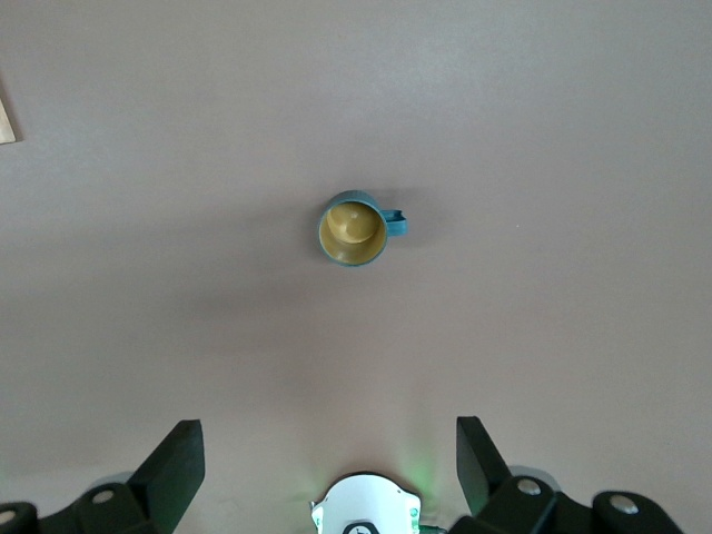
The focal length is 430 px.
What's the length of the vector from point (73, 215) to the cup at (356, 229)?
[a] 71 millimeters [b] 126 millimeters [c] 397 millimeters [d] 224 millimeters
c
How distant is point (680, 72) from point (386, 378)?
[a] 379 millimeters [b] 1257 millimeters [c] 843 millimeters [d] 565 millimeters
d
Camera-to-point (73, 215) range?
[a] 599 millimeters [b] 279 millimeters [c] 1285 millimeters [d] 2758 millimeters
a
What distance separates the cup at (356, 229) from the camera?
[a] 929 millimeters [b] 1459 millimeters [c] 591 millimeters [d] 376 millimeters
c
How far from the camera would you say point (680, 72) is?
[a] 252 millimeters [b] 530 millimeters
b
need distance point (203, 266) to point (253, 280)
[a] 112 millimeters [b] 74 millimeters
b
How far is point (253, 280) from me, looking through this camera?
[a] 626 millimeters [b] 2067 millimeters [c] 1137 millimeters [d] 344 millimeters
a
